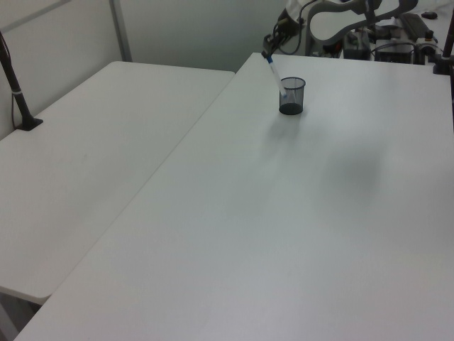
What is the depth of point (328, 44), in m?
1.062
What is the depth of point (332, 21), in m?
1.006
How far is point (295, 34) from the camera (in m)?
1.211
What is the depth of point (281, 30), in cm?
120.6
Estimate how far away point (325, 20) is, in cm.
101.1
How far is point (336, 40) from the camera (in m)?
1.039
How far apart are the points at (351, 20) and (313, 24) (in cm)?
9.1
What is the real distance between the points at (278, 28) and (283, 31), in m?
0.018
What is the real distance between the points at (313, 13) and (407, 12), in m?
0.211
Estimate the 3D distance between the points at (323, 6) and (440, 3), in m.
0.250
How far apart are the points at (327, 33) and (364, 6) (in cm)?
10.2
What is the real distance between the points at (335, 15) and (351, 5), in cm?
4.0
